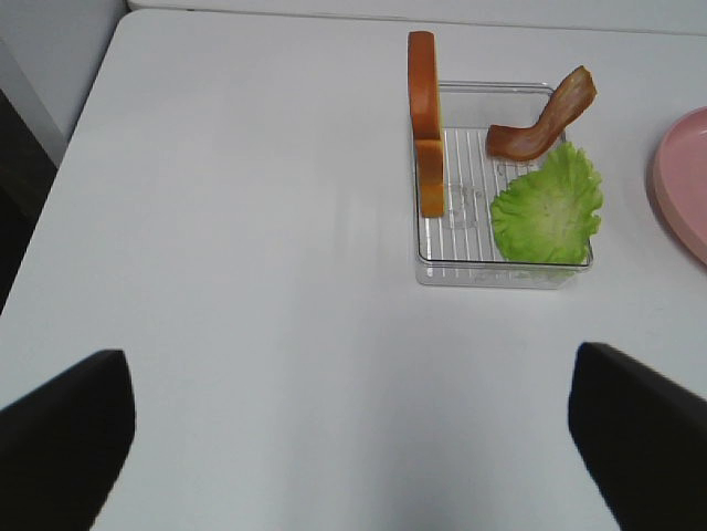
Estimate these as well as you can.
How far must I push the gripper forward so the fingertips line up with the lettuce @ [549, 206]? Roughly 349 millimeters.
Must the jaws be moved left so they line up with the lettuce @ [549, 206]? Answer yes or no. no
